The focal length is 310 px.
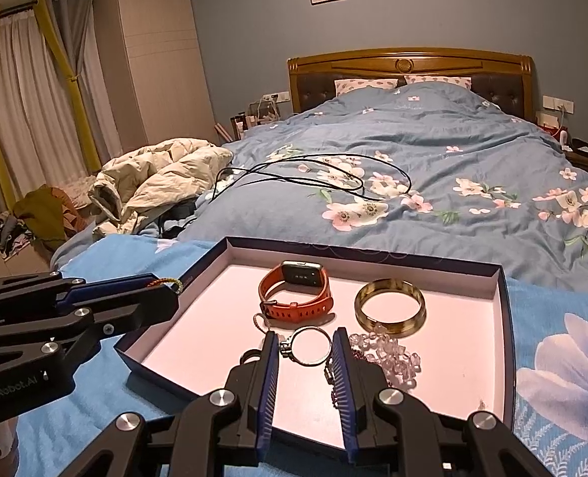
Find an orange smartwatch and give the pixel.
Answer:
(297, 294)

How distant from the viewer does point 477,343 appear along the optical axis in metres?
0.20

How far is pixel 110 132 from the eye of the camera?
88.91 inches

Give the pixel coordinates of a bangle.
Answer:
(390, 309)

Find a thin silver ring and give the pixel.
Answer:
(310, 346)

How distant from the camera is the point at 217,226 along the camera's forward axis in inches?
22.88

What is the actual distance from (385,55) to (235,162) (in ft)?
4.82

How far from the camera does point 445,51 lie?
63.11 inches

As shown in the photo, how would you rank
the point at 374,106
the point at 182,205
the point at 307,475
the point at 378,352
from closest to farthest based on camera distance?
the point at 307,475 < the point at 378,352 < the point at 182,205 < the point at 374,106

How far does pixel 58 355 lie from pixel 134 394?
0.17 metres

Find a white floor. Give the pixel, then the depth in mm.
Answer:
(457, 343), 205 mm

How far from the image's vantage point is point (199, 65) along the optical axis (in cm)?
254.0

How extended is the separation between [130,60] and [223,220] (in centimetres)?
225.2

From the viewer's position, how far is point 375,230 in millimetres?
556

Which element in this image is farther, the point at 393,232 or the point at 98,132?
the point at 98,132

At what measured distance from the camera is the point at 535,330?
191 millimetres

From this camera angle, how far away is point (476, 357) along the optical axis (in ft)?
0.62

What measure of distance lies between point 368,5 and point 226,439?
2447mm

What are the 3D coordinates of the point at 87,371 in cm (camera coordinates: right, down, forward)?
(-20.6, 12.6, 23.5)

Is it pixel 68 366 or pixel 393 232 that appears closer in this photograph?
pixel 68 366

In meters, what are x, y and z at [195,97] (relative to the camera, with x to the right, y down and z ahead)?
(-0.924, -1.337, 2.587)
